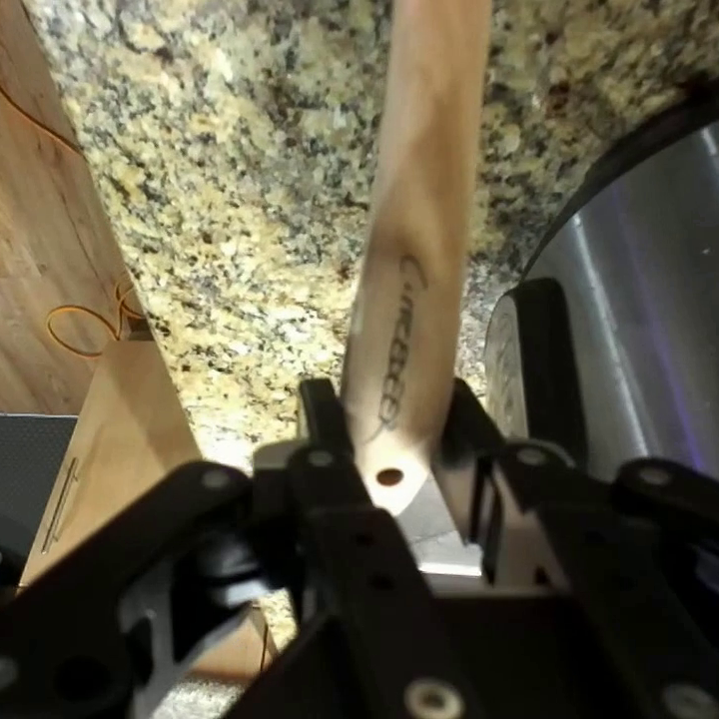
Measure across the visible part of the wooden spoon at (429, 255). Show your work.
Physical size ≈ 2.0 cm
Opposite edges: (366, 248), (466, 260)
Size in pixels = √((466 - 366)² + (260 - 248)²) = 101 px
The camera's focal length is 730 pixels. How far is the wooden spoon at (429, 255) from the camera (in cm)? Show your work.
Depth = focal length × physical size / size in pixels = 730 × 2.0 / 101 = 14.5 cm
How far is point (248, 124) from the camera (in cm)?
32.6
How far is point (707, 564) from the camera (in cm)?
11.2
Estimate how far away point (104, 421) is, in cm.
159.5
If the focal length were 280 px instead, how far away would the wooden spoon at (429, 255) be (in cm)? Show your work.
Depth = focal length × physical size / size in pixels = 280 × 2.0 / 101 = 5.5 cm
